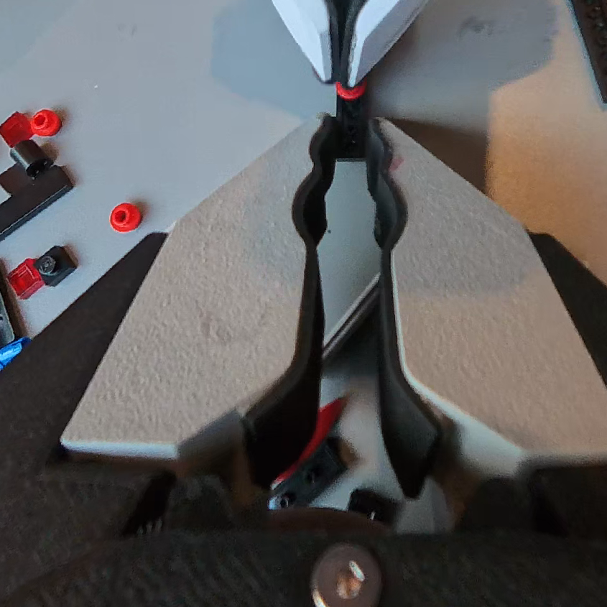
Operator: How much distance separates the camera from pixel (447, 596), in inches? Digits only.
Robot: 2.2
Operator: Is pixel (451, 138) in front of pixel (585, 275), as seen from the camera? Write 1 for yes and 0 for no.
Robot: 0
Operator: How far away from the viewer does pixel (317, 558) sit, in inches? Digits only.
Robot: 2.3
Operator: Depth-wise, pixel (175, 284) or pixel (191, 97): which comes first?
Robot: pixel (175, 284)
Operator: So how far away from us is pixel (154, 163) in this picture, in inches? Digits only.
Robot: 6.3
